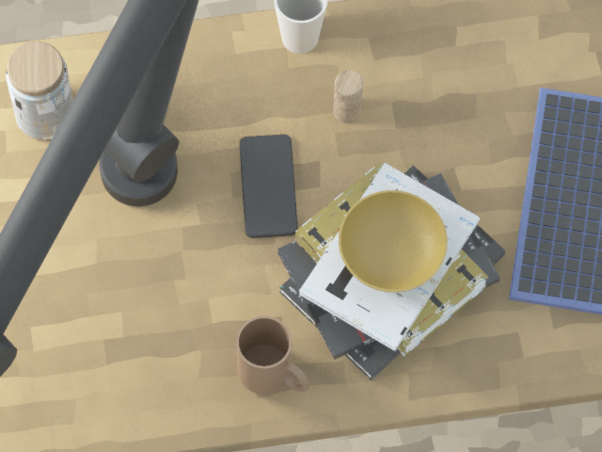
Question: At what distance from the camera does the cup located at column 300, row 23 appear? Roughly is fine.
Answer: around 3.2 metres

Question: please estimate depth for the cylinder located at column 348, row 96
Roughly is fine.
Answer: around 3.2 metres

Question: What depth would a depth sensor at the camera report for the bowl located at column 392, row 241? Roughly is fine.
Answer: around 3.1 metres

